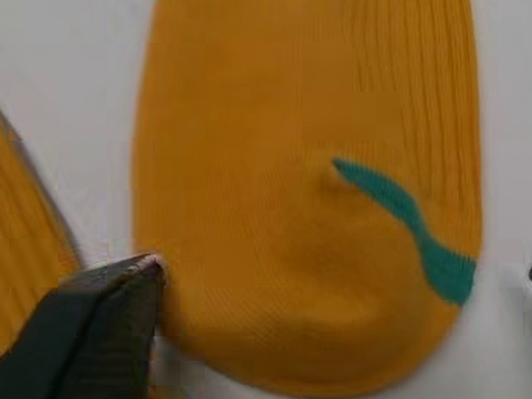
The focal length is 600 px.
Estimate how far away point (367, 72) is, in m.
0.130
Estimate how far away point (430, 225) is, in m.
0.114
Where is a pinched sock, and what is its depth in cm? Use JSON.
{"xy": [308, 233], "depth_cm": 10.0}
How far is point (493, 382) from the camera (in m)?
0.106
